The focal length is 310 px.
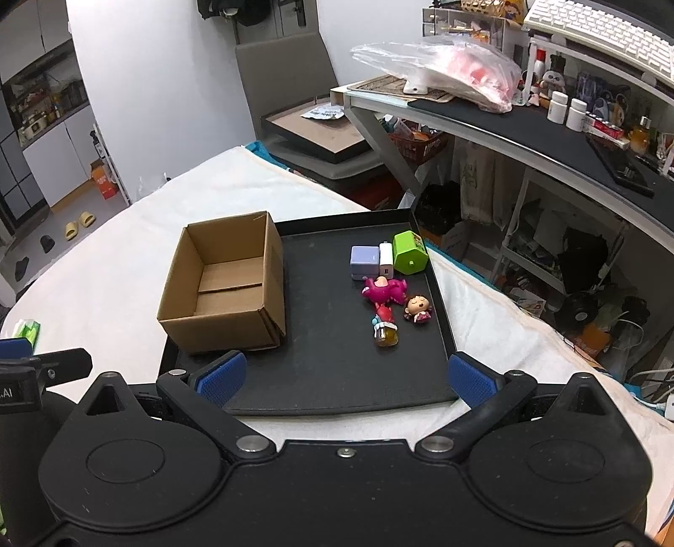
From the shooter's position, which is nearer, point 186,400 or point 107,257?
point 186,400

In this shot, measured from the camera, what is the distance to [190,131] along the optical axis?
1535mm

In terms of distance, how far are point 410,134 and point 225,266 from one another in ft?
1.858

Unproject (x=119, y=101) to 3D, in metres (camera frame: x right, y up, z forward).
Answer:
(-1.207, 0.939, 1.141)

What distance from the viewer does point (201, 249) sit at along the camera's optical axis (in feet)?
1.605

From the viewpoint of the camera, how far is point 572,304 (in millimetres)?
632

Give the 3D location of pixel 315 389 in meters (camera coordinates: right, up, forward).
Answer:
(-0.040, -0.142, 0.382)

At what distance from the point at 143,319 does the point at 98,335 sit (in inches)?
4.60

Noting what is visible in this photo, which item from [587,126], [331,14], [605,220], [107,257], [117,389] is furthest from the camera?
[331,14]

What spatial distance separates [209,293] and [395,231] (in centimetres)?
34.3

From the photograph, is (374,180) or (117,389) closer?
(117,389)

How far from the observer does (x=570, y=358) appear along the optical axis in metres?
0.362

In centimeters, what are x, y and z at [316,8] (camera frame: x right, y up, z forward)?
(-11.9, 107.6, 90.7)

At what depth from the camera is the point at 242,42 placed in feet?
4.483

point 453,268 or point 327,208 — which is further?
point 327,208

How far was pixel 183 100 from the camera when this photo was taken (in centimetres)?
139.9

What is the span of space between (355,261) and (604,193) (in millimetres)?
372

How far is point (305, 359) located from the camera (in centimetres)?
41.1

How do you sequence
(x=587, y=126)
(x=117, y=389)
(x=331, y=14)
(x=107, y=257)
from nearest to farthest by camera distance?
(x=117, y=389), (x=587, y=126), (x=107, y=257), (x=331, y=14)

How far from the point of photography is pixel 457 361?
11.2 cm

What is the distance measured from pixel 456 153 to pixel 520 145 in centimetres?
62.7

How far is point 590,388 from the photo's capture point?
0.222ft

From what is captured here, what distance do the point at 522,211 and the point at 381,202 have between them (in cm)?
45.2
